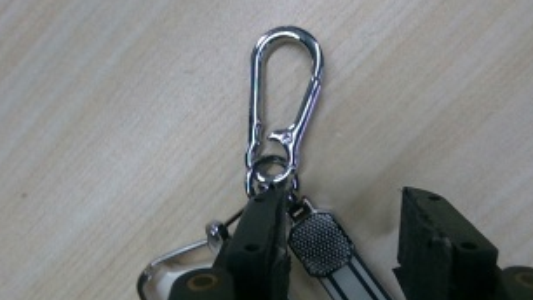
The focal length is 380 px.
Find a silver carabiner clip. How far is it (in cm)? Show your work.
Position in the image: (286, 34)
Edges: (280, 182), (289, 27)
Size in pixels = sqrt((289 - 280)**2 + (182 - 27)**2) = 155 px
Actual size ~ 4.6 cm
Distance from the camera = focal length * actual size / size in pixels = 380 * 4.6 / 155 = 11.3 cm
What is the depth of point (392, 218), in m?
0.121
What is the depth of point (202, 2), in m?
0.111
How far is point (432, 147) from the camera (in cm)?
11.8
